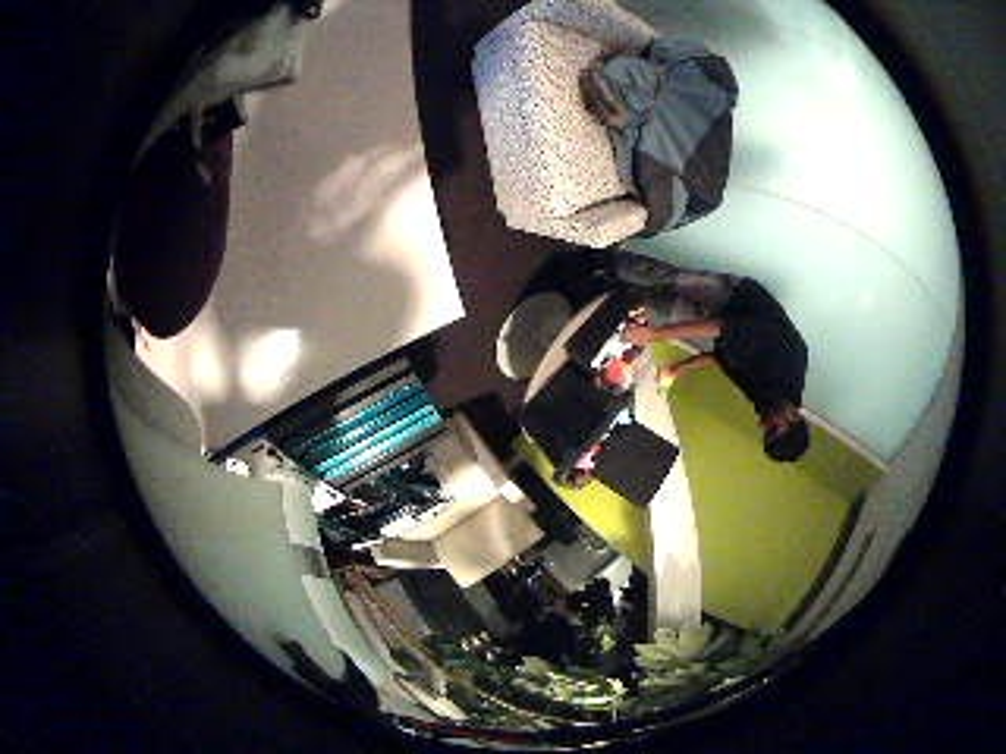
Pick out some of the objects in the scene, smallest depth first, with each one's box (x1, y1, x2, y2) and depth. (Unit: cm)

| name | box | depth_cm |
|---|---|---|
| red object | [604, 358, 632, 386] | 94.0 |
| white round stool | [497, 292, 572, 380] | 146.6 |

